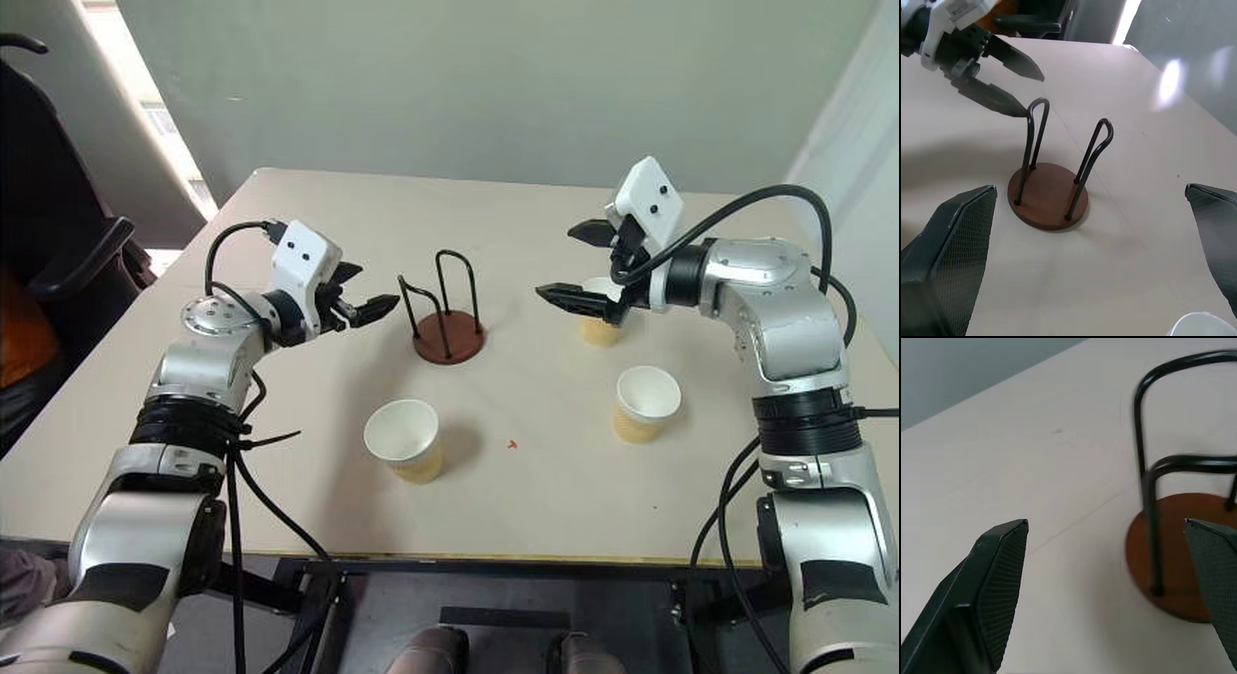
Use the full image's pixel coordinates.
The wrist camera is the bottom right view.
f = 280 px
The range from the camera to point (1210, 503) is 20.6 centimeters.
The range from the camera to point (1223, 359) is 13.4 centimeters.
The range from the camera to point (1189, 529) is 10.2 centimeters.
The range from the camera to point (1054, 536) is 24.2 centimeters.
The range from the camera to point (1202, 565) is 8.9 centimeters.
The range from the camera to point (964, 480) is 34.4 centimeters.
